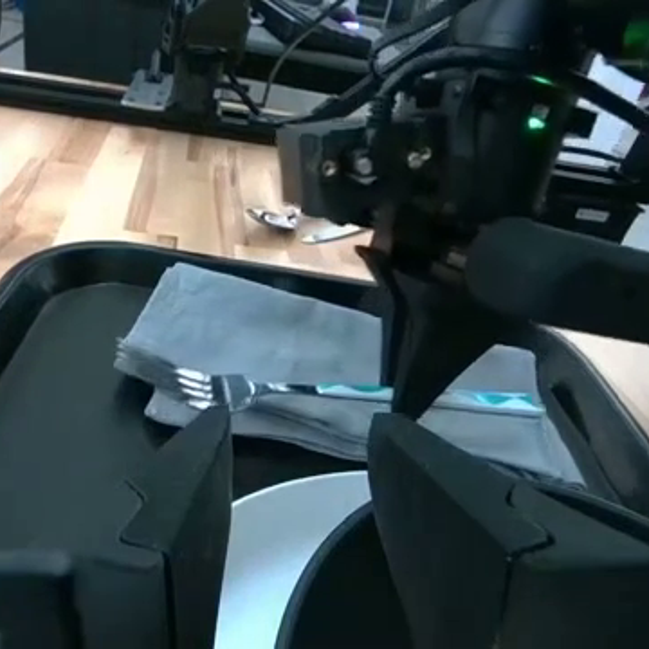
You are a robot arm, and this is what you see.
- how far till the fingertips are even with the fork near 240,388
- 17.8 cm
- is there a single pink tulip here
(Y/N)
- N
